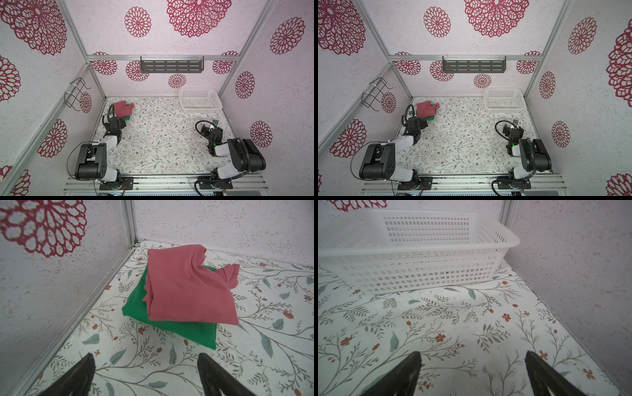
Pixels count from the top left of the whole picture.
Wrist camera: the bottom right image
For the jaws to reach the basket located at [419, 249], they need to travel 7.4 cm left, 7.2 cm up and 10.5 cm forward.
